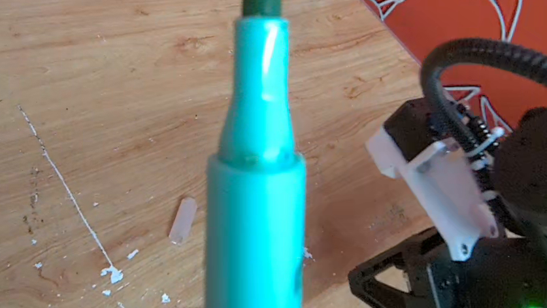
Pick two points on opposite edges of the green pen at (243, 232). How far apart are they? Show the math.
Real span ~ 1.5 cm
Opposite edges: (206, 231), (304, 234)
Span in the image = sqrt((304 - 206)**2 + (234 - 231)**2) = 98 px
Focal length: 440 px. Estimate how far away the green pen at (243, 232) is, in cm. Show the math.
Distance from the camera = focal length * real span / span in the image = 440 * 1.5 / 98 = 6.7 cm
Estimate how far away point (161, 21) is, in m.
0.558
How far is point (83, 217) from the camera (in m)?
0.372
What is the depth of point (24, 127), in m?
0.405
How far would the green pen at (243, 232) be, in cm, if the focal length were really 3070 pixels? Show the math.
Distance from the camera = focal length * real span / span in the image = 3070 * 1.5 / 98 = 47.0 cm
